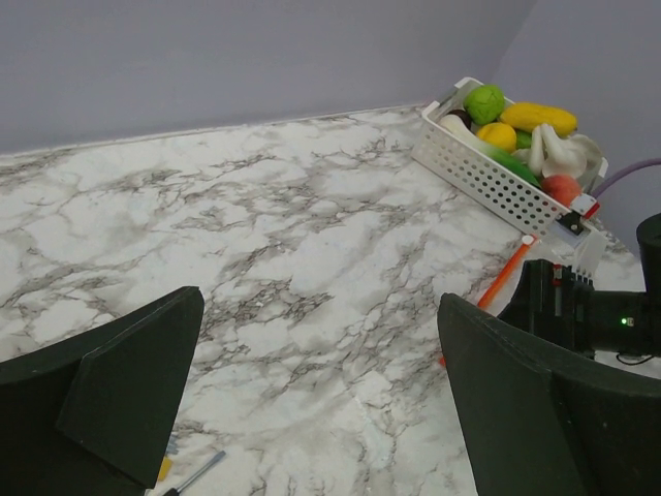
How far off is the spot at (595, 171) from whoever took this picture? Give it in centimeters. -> It's 67.6 centimeters away.
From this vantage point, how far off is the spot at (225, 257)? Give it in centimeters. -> 50.0 centimeters, roughly.
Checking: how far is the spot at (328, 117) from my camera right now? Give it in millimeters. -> That's 720 millimeters.
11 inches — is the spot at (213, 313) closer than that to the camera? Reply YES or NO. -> NO
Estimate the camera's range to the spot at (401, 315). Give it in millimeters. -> Maybe 513 millimeters.
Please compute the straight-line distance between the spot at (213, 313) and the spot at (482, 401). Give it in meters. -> I get 0.394 meters.
